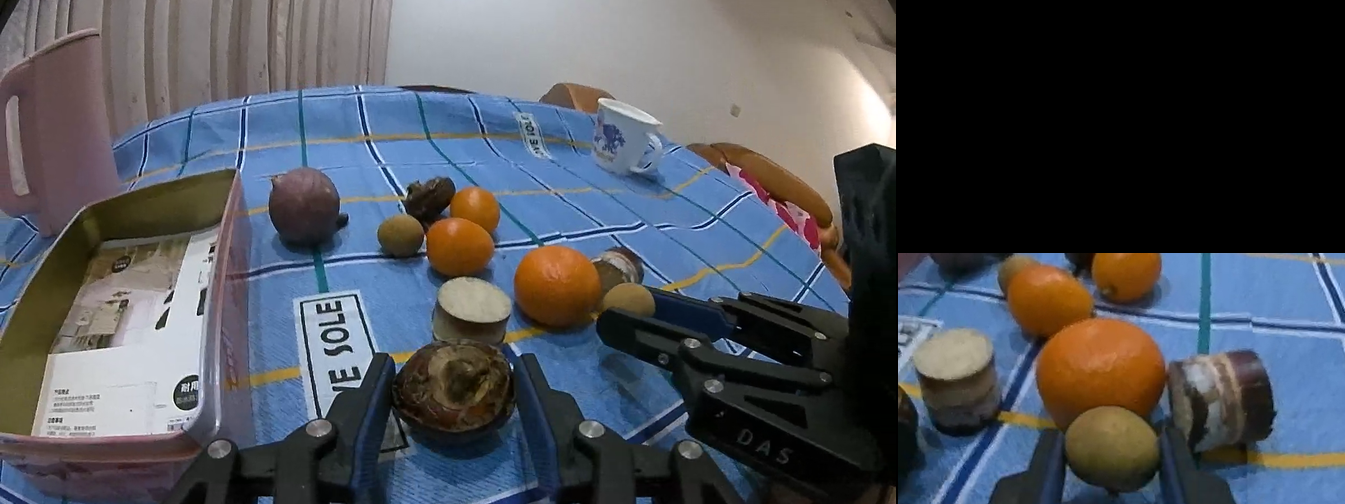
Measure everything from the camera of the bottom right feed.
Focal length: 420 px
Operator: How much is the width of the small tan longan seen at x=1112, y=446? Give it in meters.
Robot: Something like 0.026 meters.
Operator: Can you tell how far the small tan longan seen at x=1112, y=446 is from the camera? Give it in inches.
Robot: Depth: 4.3 inches.
